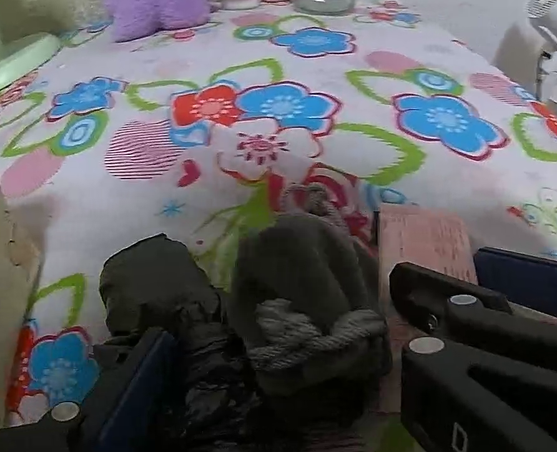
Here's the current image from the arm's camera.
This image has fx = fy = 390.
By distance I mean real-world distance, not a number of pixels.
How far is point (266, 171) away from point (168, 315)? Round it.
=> 4 inches
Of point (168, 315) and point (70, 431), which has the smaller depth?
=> point (70, 431)
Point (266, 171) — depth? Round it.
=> 8 inches
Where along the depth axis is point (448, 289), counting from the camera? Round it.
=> 4 inches
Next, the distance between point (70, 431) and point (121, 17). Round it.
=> 18 inches
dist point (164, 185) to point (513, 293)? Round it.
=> 7 inches
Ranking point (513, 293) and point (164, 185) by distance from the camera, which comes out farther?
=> point (164, 185)
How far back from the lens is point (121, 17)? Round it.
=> 15 inches
